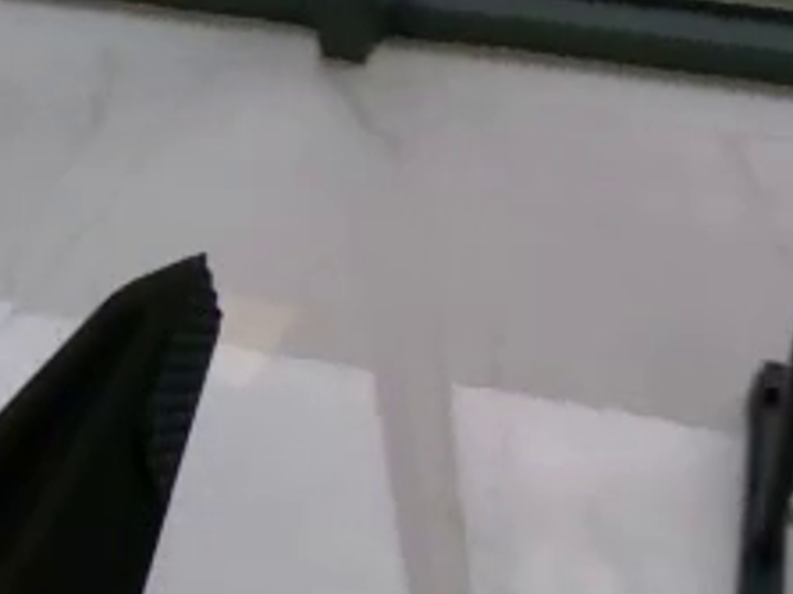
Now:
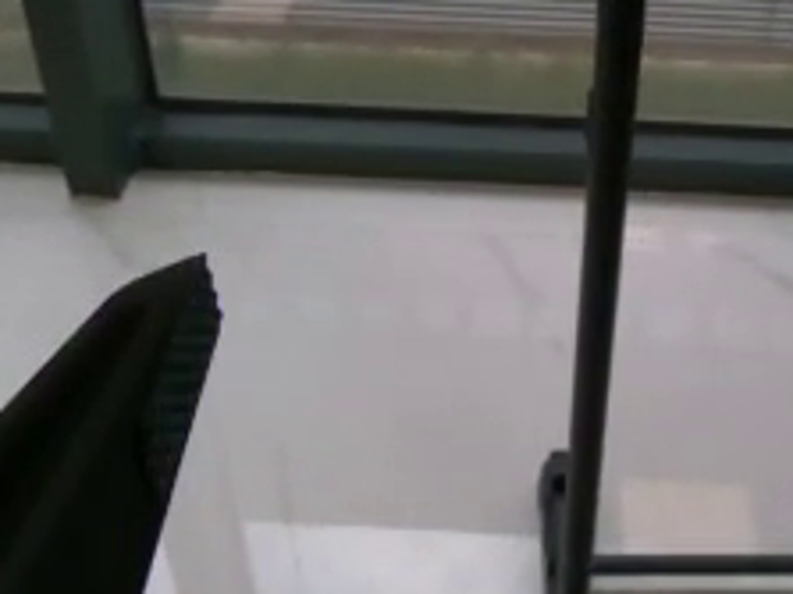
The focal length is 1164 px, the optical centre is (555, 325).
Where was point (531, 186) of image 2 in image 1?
[773, 85]
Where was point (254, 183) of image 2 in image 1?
[493, 57]
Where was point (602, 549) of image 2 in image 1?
out of view
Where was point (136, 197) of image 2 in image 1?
[382, 64]
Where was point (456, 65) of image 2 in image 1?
out of view
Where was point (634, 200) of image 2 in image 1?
out of view
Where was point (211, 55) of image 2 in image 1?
out of view
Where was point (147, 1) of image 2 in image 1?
out of view
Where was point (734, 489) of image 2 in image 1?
out of view
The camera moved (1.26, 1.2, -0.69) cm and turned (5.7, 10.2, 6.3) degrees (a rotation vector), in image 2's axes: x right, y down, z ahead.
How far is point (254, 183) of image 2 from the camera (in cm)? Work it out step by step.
Same point in image 1: (493, 57)
Lens distortion: small
Corrected for the turn = (493, 57) rotated by (-5.7, -10.2, -6.3) degrees = (261, 191)
Shift in y = 191 - 183 = 8 px, too small to triangulate
Estimated depth ≈ 160.1 cm
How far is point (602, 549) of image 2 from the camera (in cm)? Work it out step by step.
Same point in image 1: out of view, so can't triangulate
Estimated depth ≈ 112.2 cm
